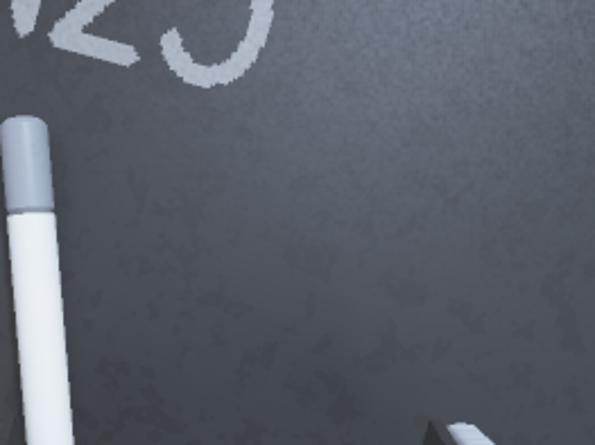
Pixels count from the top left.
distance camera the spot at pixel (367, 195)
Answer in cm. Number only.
10.7
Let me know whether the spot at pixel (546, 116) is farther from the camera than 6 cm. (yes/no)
yes
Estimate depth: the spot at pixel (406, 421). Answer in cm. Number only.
10.6
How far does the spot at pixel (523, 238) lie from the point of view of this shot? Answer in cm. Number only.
11.0
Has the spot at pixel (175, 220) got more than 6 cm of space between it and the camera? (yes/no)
yes
